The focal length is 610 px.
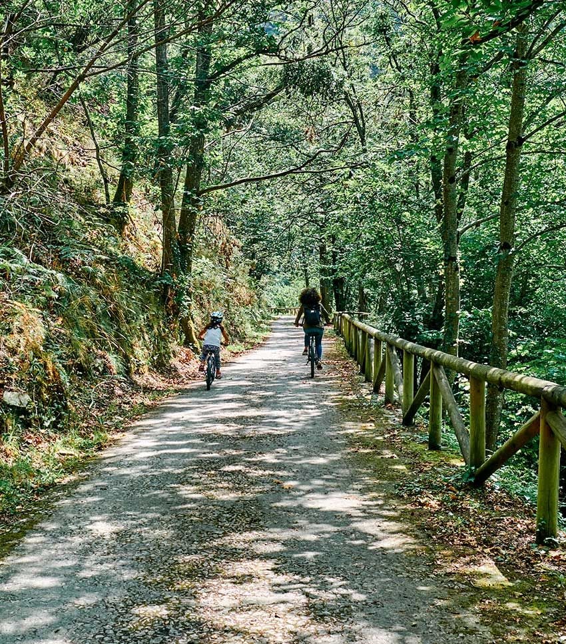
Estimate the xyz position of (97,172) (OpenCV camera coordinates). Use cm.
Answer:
(-494, -399, 1636)

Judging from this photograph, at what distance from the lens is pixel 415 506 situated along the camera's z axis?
5.79 m

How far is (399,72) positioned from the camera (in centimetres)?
1728

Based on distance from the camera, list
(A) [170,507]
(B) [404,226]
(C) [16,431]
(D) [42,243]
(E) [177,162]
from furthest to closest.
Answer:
(B) [404,226] > (E) [177,162] > (D) [42,243] > (C) [16,431] > (A) [170,507]

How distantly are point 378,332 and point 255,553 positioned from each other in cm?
780

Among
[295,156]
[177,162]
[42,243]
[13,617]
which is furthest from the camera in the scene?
[295,156]

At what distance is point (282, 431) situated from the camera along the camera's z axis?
9008 mm

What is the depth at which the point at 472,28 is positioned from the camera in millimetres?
5934

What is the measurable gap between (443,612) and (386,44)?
18779mm

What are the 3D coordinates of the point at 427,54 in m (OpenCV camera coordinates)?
(3.24, -5.97, 13.72)

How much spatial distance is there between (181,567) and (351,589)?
1.22 metres

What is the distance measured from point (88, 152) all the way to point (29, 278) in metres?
8.54

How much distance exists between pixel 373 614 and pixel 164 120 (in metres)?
14.0

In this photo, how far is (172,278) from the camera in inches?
636

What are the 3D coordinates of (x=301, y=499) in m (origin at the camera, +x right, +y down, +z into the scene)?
(0.18, 1.71, 5.94)

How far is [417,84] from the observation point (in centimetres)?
1653

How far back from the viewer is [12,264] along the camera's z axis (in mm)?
8469

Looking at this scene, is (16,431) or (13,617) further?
(16,431)

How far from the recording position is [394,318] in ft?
59.7

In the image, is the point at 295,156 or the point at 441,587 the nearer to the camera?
the point at 441,587

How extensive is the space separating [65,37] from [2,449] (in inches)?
324

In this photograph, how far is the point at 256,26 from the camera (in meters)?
13.3

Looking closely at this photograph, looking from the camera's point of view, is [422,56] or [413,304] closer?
[422,56]
